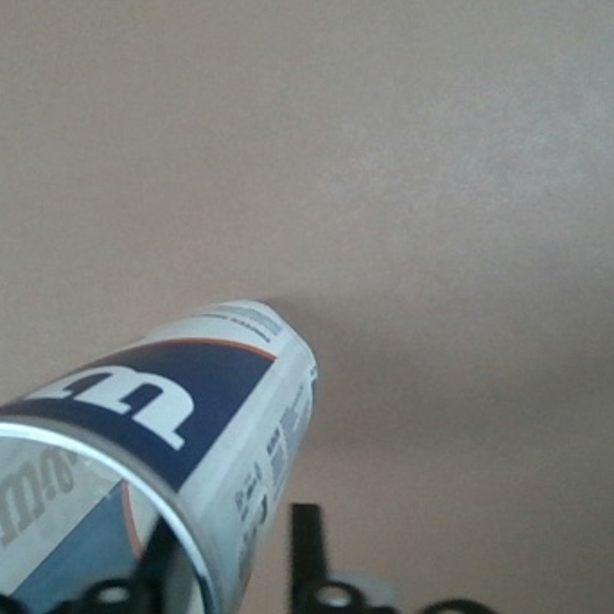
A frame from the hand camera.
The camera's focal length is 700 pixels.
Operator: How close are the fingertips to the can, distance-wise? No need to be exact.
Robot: 6 centimetres
